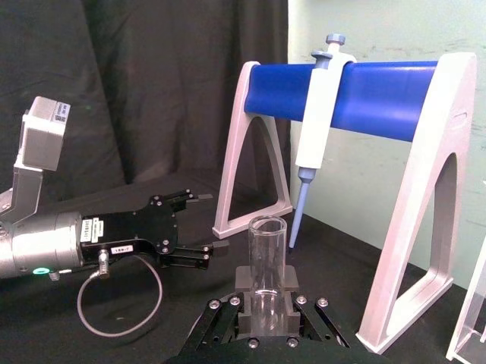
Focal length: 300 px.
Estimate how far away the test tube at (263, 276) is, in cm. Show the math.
True size ~ 1.5 cm
Endpoints: (251, 276), (283, 276)
Size in the image = 283 - 251 = 32 px
Depth = focal length * true size / size in the image = 300 * 1.5 / 32 = 14.1 cm
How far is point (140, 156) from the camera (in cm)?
75.2
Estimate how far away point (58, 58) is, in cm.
57.5
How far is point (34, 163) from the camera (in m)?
0.221
